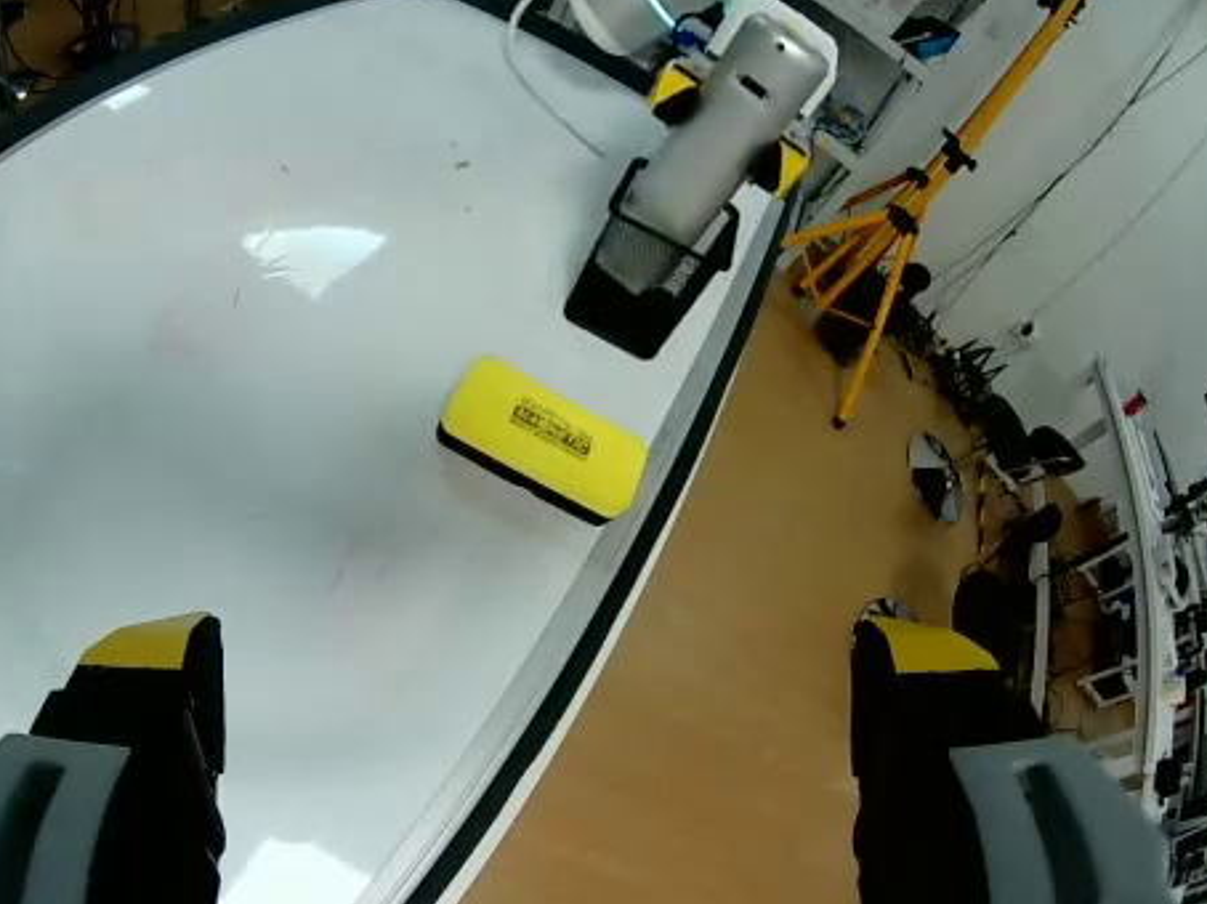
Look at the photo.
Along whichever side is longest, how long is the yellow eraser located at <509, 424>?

11.0cm

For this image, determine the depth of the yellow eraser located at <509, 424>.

29.1cm

